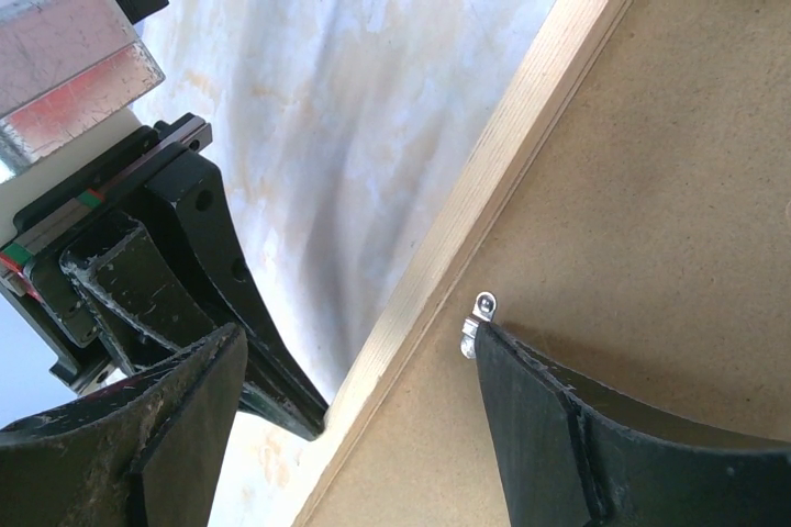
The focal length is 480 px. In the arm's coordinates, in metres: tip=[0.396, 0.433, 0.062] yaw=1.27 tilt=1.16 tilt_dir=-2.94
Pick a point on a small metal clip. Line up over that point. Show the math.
Small metal clip: pixel (485, 304)
Going straight down, the gripper lands at: (419, 328)
Offset right in the picture ~ 0.023 m
Offset up in the picture ~ 0.008 m
Picture right, in the arm's axes = (cos(yaw), sin(yaw)) = (cos(1.27), sin(1.27)) = (0.296, 0.955)
Picture up, in the arm's axes = (-sin(yaw), cos(yaw)) = (-0.955, 0.296)
Move = offset right * picture right + offset up * picture up = 0.023 * (0.296, 0.955) + 0.008 * (-0.955, 0.296) = (-0.001, 0.024) m
Target = tip + move = (0.396, 0.433) + (-0.001, 0.024) = (0.395, 0.457) m
Length of the move = sqrt((-0.001)**2 + 0.024**2) = 0.024 m
Lined up to begin with (within 0.02 m)? 0.024 >= 0.02, so no
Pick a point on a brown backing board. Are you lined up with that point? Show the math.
Brown backing board: pixel (656, 258)
Going straight down, the gripper lands at: (419, 328)
Offset right in the picture ~ 0.072 m
Offset up in the picture ~ 0.021 m
Picture right, in the arm's axes = (cos(yaw), sin(yaw)) = (cos(1.27), sin(1.27)) = (0.296, 0.955)
Picture up, in the arm's axes = (-sin(yaw), cos(yaw)) = (-0.955, 0.296)
Move = offset right * picture right + offset up * picture up = 0.072 * (0.296, 0.955) + 0.021 * (-0.955, 0.296) = (0.001, 0.075) m
Target = tip + move = (0.396, 0.433) + (0.001, 0.075) = (0.397, 0.508) m
Length of the move = sqrt(0.001**2 + 0.075**2) = 0.075 m
Lined up (within 0.02 m)? 0.075 >= 0.02, so no
